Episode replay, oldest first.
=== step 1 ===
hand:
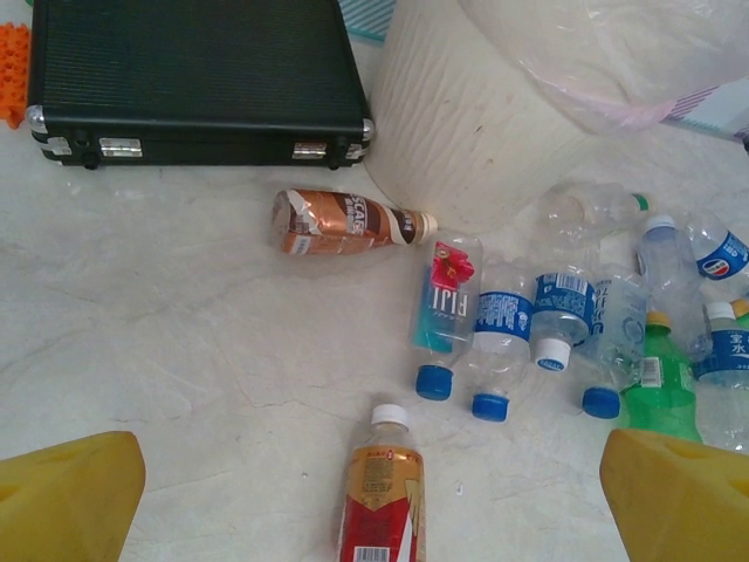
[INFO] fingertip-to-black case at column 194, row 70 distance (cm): 43.5
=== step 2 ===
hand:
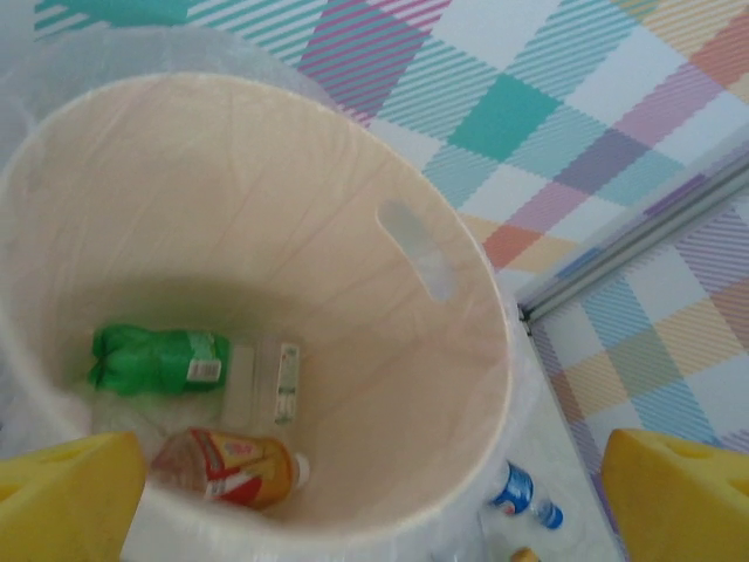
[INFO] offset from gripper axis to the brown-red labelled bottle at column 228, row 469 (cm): left 9.4; down 17.7
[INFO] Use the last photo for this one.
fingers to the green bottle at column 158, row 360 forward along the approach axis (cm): 26.0
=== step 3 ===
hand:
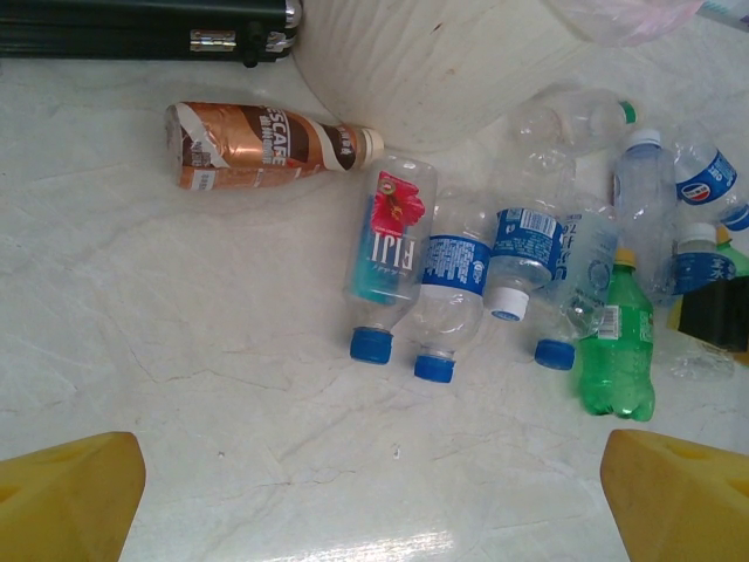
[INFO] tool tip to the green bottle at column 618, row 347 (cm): 39.0
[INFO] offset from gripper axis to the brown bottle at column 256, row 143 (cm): left 7.6; up 2.1
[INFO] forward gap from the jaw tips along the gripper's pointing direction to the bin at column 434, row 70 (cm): 26.1
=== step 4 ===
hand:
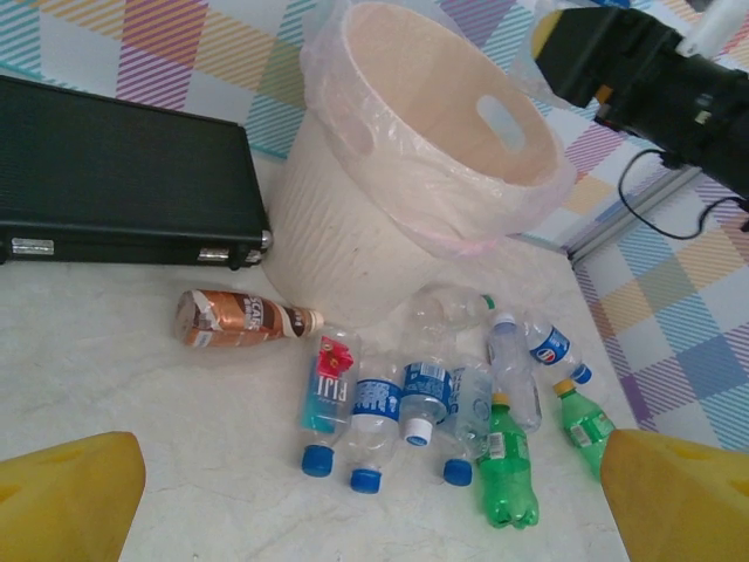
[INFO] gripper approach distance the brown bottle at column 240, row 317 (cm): 34.2
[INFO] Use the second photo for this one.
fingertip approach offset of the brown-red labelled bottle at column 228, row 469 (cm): 15.5
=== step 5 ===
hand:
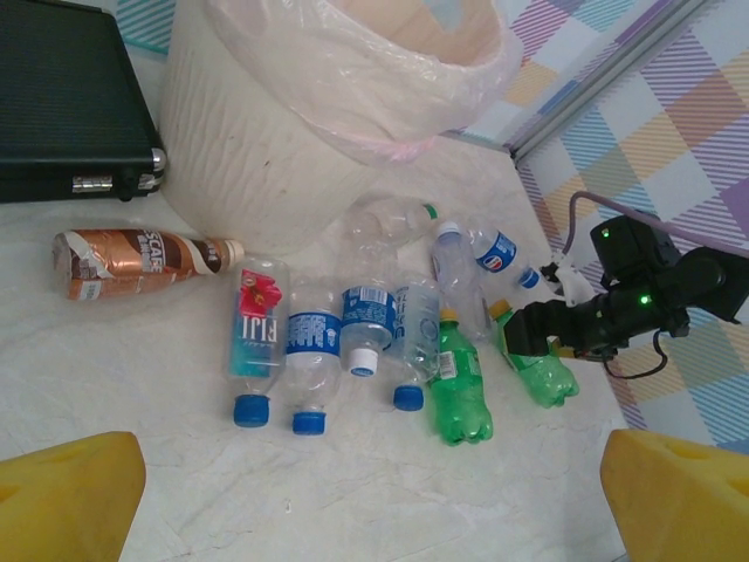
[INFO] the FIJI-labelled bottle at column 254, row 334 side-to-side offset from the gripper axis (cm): left 10.3
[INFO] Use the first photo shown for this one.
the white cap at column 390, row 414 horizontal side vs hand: right
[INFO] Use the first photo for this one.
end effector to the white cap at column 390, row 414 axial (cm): 22.5
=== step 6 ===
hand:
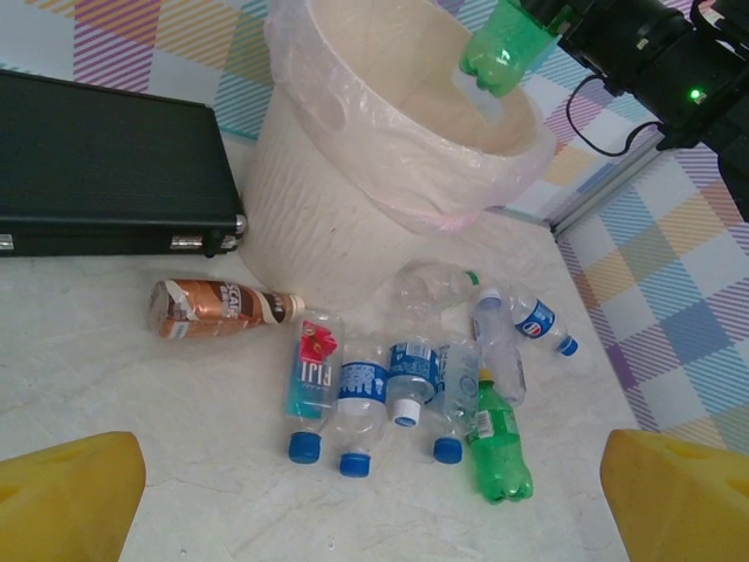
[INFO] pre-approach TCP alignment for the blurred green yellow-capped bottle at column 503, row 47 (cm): right 11.8; up 8.2
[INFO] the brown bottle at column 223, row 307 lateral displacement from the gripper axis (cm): left 14.5
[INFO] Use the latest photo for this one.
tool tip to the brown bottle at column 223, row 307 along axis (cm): 33.6
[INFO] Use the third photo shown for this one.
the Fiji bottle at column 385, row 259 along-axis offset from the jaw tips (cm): 24.4
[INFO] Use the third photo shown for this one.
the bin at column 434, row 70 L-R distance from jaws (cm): right 4.4
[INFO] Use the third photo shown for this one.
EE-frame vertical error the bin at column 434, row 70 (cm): up 6.5
